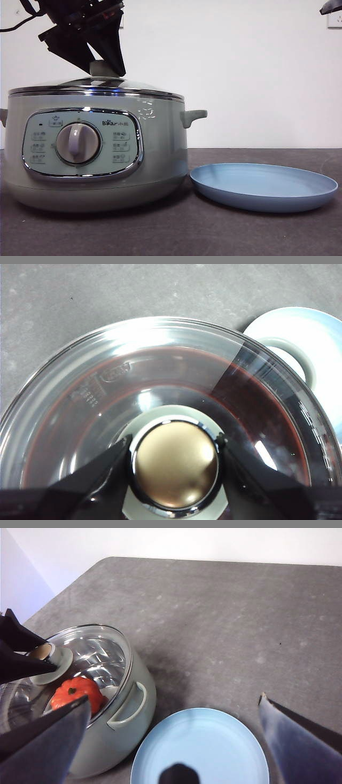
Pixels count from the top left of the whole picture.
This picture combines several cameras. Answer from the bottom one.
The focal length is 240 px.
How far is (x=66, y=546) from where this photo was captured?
3.579 ft

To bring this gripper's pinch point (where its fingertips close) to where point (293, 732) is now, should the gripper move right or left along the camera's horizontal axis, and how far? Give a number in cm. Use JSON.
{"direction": "right", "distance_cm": 4.9}

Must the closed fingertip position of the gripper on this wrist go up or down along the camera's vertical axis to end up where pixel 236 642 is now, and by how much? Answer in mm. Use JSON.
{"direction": "up", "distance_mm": 54}

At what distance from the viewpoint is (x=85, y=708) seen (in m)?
0.118

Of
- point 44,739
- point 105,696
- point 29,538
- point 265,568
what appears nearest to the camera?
point 44,739

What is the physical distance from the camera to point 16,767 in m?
0.075

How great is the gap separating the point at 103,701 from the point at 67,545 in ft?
3.078

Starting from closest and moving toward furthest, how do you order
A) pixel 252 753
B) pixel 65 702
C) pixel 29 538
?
pixel 252 753 → pixel 65 702 → pixel 29 538

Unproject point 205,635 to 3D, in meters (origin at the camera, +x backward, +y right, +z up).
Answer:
(-0.554, 0.069, 0.045)

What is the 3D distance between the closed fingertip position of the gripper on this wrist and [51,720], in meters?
0.062

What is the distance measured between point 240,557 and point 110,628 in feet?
1.566

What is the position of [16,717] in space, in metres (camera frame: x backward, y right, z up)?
(-0.379, -0.249, -0.097)

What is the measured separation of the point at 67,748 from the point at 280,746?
94 mm

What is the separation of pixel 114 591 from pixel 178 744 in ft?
1.880

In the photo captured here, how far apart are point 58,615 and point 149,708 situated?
0.561m

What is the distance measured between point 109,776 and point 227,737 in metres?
0.207

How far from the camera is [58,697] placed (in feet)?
1.307

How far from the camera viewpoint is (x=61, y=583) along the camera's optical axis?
1353 millimetres

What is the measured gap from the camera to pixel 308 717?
0.379 metres

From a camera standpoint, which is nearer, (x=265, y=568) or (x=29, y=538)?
(x=265, y=568)

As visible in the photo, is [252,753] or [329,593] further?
[329,593]

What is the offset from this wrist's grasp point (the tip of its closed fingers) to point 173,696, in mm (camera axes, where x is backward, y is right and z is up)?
(-336, -5, -54)

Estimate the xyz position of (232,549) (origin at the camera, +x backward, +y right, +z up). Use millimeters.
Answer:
(-705, 166, 309)

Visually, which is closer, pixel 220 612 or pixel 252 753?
pixel 252 753

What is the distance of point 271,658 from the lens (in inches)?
18.40

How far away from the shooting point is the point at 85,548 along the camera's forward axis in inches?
40.98

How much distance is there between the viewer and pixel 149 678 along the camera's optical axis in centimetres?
42.7
